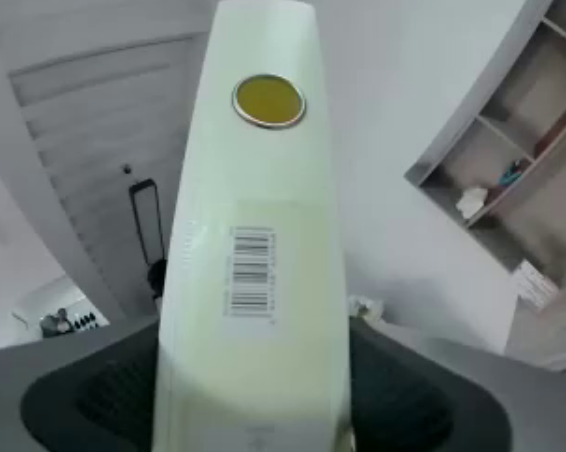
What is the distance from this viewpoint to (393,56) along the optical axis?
874mm

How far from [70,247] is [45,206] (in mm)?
617

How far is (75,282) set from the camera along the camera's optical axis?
7.891 feet

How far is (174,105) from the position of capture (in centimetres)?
204.6

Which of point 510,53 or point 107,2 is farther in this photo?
point 107,2

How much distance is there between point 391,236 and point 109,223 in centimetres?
251.7

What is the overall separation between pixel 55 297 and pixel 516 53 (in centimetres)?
781.8

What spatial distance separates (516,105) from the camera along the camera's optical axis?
0.68 m

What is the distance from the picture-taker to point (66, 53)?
1006 mm

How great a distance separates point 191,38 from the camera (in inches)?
65.57

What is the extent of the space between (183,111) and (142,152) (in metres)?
0.50

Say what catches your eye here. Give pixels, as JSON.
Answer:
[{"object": "paper barcode label", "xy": [254, 268]}]

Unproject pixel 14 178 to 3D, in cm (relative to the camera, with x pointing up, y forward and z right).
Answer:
(24.1, 129.3, -163.0)

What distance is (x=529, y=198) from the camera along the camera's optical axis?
78.3cm

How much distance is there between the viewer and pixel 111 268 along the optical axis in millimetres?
3092

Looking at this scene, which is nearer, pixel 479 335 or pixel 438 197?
pixel 438 197

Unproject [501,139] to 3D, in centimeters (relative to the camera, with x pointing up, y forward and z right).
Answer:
(25.8, 75.7, 70.5)

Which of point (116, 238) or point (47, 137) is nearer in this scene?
point (47, 137)
